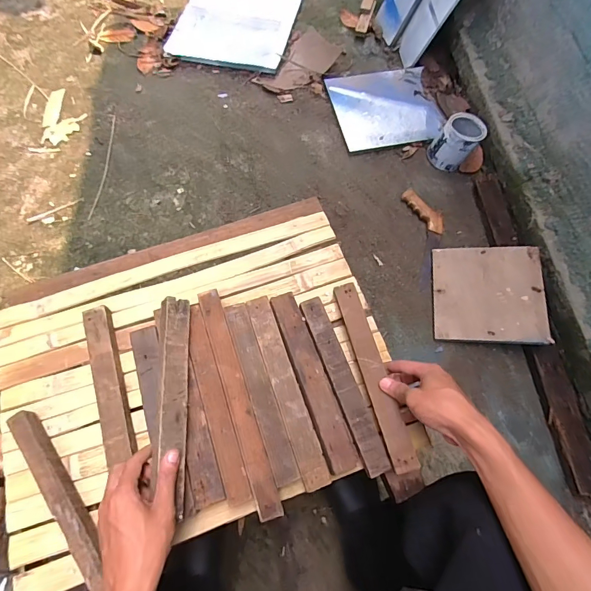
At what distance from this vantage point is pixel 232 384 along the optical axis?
0.492 meters

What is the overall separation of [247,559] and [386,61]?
1.496 meters

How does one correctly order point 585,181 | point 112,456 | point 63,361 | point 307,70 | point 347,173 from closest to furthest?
1. point 112,456
2. point 63,361
3. point 585,181
4. point 347,173
5. point 307,70

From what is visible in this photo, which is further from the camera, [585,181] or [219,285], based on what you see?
[585,181]

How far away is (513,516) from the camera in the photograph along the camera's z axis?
13.12 inches

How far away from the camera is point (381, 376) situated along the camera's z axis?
48.4 centimetres

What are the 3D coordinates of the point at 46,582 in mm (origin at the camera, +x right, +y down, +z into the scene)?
(-279, 323, 427)

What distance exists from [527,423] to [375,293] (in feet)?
1.498

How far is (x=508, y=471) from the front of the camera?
0.345 meters

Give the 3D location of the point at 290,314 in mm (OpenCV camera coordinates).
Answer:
(-6, 27, 523)

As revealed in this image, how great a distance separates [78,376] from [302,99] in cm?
107.8

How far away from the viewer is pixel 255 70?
1.265 meters

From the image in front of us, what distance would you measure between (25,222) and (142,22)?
0.843m

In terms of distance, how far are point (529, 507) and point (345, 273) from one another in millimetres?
347

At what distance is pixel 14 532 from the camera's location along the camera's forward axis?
43.7 centimetres

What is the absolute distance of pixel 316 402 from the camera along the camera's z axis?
1.585ft

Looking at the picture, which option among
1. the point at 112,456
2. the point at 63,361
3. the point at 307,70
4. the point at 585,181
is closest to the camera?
the point at 112,456

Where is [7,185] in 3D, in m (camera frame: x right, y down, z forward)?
(-0.826, -0.315, 1.090)

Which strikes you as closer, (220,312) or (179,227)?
(220,312)

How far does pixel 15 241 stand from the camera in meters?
1.030

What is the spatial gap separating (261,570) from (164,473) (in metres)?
0.518

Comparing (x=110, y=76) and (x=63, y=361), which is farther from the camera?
(x=110, y=76)

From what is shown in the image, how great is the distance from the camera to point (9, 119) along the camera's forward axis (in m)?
1.186
